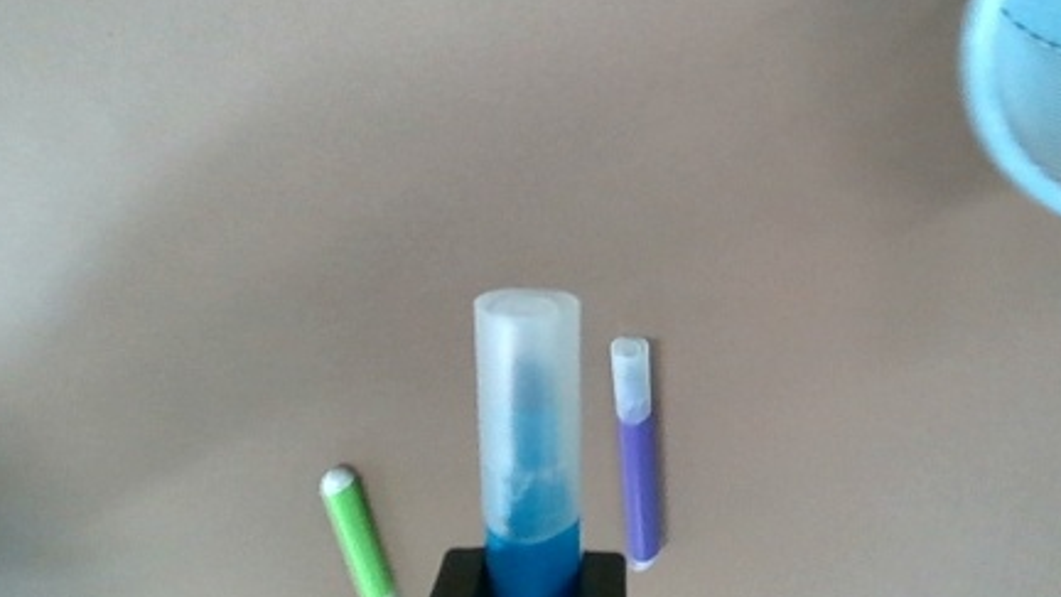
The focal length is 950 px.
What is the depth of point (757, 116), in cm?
32.0
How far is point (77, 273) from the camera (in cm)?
46.4
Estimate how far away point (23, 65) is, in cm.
39.7
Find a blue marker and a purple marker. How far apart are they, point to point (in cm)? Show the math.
Blue marker: at (529, 327), depth: about 14.0 cm
Purple marker: at (632, 352), depth: about 38.7 cm
Gap in the image plane: about 3.5 cm
Depth gap = 38.7 - 14.0 = 24.7 cm
Total distance = sqrt(gap in the image plane^2 + depth gap^2) = sqrt(3.5^2 + 24.7^2) = 24.9 cm
